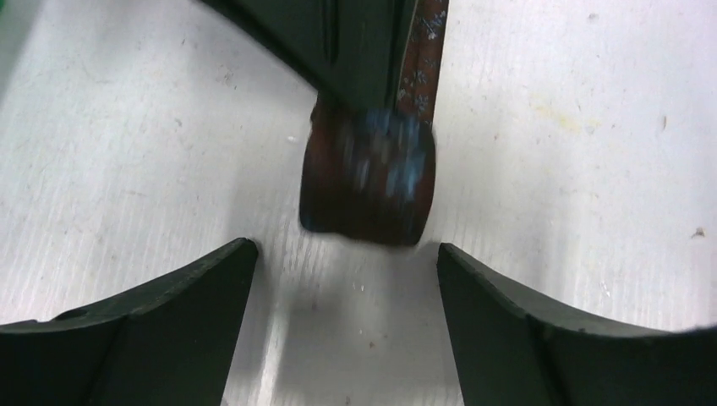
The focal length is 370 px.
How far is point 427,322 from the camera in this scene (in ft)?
0.493

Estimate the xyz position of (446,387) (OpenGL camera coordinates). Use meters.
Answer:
(0.036, -0.073, -0.147)

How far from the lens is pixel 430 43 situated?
138 mm

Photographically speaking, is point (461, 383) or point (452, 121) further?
point (452, 121)

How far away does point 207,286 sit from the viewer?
10.6cm

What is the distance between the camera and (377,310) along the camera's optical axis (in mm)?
151

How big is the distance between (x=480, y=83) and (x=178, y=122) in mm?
135

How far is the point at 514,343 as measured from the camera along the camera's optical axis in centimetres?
7.6

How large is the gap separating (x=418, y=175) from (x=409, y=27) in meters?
0.046

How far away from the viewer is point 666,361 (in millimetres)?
42

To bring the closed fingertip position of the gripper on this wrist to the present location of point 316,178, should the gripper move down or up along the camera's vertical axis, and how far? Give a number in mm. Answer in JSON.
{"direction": "up", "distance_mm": 27}

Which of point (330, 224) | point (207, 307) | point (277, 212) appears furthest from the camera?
point (277, 212)

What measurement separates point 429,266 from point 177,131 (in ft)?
0.405

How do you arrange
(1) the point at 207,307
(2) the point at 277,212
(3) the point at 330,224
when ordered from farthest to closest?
(2) the point at 277,212, (3) the point at 330,224, (1) the point at 207,307

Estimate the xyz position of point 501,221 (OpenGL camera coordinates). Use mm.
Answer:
(62, -6, -156)

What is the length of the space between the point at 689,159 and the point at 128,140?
0.246 meters

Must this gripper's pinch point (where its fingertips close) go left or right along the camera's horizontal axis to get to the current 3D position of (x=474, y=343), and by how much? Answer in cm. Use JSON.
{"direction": "right", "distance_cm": 3.8}

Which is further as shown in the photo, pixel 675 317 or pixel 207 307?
pixel 675 317

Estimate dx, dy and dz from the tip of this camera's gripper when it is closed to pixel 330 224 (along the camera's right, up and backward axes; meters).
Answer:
(-0.005, 0.011, 0.015)

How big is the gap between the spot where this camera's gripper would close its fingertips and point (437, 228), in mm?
41

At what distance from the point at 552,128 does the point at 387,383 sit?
0.130 meters

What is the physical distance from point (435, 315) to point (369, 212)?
56 mm

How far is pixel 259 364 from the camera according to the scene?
5.81 inches

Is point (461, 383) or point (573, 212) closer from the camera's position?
point (461, 383)

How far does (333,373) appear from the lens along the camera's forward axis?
0.147 meters

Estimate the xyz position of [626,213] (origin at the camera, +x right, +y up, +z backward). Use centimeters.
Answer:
(11.7, -0.3, -15.6)

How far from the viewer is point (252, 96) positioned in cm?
16.1
